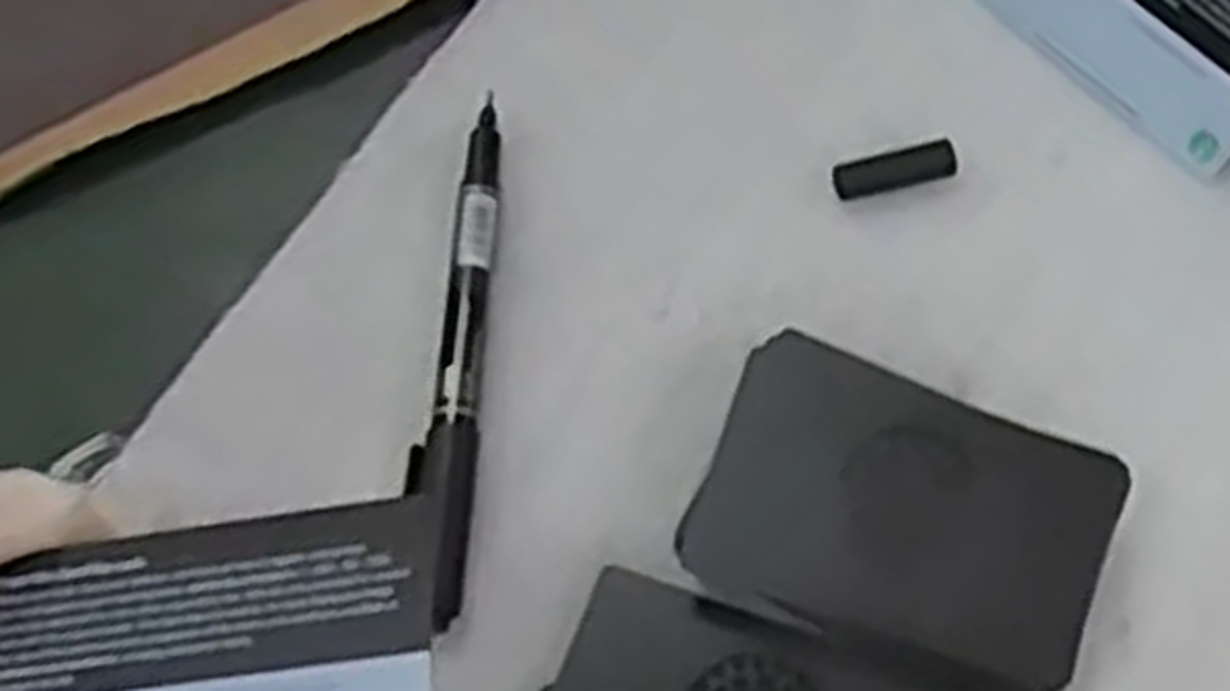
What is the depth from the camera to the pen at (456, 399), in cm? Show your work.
Opposite edges: (483, 105), (439, 636)
Real size across the line of sight ~ 12.4 cm
Size in pixels = sqrt((483 - 439)**2 + (636 - 105)**2) = 533 px
Focal length ~ 1530 px
Depth = focal length * real size / size in pixels = 1530 * 12.4 / 533 = 35.6 cm
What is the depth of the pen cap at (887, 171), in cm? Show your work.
Opposite edges: (831, 188), (957, 157)
Real size across the line of sight ~ 3.2 cm
Size in pixels = sqrt((957 - 831)**2 + (188 - 157)**2) = 130 px
Depth = focal length * real size / size in pixels = 1530 * 3.2 / 130 = 37.7 cm
